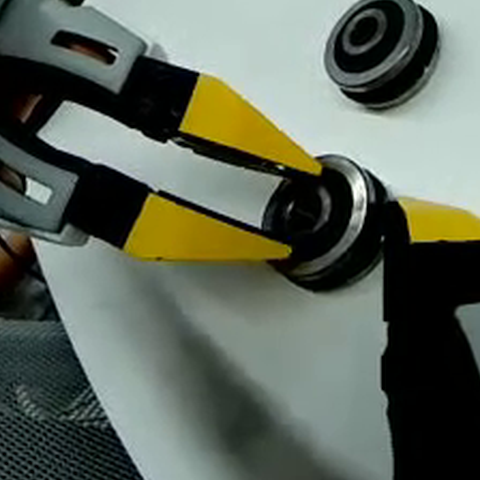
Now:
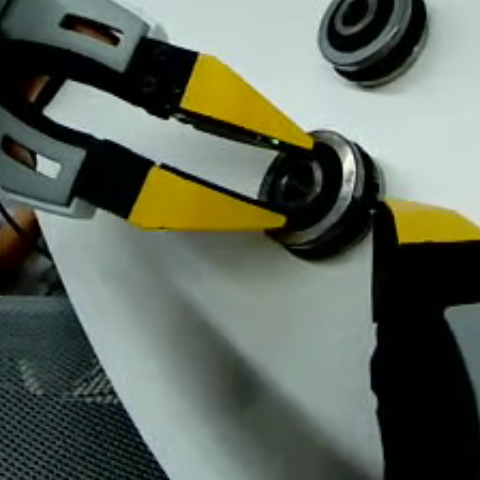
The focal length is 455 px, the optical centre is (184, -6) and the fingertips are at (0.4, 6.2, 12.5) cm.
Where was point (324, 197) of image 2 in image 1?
[333, 226]
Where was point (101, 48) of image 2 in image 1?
[96, 67]
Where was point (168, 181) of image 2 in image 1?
[166, 208]
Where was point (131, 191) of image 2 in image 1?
[127, 219]
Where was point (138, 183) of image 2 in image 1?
[134, 210]
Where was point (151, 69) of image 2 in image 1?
[148, 90]
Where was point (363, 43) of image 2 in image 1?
[372, 64]
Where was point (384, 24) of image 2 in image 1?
[394, 44]
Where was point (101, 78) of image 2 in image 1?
[96, 98]
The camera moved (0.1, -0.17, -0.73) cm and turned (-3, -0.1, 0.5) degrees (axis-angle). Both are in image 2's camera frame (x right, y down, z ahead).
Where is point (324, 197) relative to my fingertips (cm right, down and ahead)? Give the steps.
Match in image 1: (333, 226)
Lens distortion: too large to triangulate
Depth by eye ≈ 12.4 cm
Right of the camera ≈ 4.3 cm
Down from the camera ≈ 6.2 cm
Offset = (right, down, depth) - fingertips = (4.3, 6.2, 12.4) - (0.4, 6.2, 12.5) = (3.9, 0.0, -0.1) cm
Between the fingers? maybe
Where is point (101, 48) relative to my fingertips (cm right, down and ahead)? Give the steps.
Match in image 1: (96, 67)
Lens distortion: small
Without the rotation = (96, 67) rotated by (3, 0.1, -0.5) degrees = (98, 43)
Disparity in y = 43 - 48 = -5 px, too small to triangulate
Depth by eye ≈ 15.8 cm
Right of the camera = (x - centre x) * depth / focal length = (101 - 184) * 15.8 / 455 = -2.9 cm
Down from the camera = (y - centre y) * depth / focal length = (48 - (-6)) * 15.8 / 455 = 1.9 cm
Offset = (right, down, depth) - fingertips = (-2.9, 1.9, 15.8) - (0.4, 6.2, 12.5) = (-3.3, -4.3, 3.3) cm
Between the fingers? no
